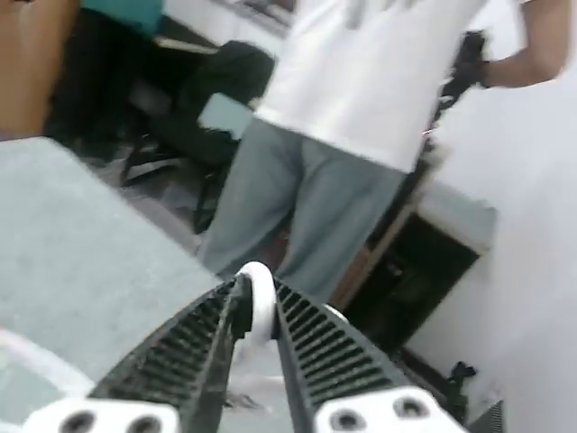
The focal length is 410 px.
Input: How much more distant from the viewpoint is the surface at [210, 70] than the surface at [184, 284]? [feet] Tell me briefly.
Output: Around 4.1 feet deeper.
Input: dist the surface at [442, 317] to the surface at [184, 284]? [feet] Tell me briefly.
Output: Close to 5.0 feet.
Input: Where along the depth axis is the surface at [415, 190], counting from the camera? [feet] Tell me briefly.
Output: Roughly 4.2 feet.
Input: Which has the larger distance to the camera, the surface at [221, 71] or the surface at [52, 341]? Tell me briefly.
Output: The surface at [221, 71] is further.
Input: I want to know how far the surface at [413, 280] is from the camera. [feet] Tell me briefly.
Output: 5.5 feet or so.
